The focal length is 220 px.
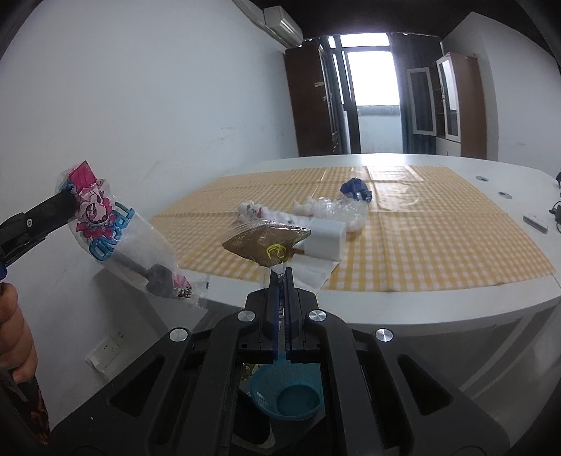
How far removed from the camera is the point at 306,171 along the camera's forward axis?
3.166ft

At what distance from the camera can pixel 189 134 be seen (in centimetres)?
98.9

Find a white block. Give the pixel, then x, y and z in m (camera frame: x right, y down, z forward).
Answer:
(325, 243), at (0.075, 0.033, 0.337)

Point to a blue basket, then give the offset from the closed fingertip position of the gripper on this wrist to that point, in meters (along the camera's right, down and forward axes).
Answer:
[288, 396], offset (0.037, 0.693, 0.559)

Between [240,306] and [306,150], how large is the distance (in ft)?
8.526

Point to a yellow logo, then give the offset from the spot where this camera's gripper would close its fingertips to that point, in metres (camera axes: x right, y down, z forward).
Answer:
(282, 248), offset (0.000, -0.023, -0.014)

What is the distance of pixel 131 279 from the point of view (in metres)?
0.136

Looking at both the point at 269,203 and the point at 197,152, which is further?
the point at 197,152

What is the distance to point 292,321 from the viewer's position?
0.079 metres

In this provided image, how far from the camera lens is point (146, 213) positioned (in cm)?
78.4

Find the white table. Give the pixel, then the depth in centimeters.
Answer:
[438, 309], 20.6 centimeters

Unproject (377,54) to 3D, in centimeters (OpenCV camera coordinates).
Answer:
(165.5, -284.0, 251.9)

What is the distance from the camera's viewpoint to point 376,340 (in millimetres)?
62

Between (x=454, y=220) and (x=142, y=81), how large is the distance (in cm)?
121.7

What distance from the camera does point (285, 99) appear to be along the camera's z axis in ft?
7.341

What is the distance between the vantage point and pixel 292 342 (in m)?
0.069

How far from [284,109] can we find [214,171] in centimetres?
147.0

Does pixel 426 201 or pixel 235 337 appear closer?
pixel 235 337

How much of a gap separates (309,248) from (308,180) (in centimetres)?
50.8

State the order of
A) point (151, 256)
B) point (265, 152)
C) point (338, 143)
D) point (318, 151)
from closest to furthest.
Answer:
1. point (151, 256)
2. point (265, 152)
3. point (318, 151)
4. point (338, 143)

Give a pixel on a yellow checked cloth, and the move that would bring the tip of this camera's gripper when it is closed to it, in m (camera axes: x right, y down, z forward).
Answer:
(438, 245), offset (0.294, 0.006, 0.189)

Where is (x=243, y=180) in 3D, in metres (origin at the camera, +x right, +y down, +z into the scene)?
(-0.167, -0.201, 1.003)
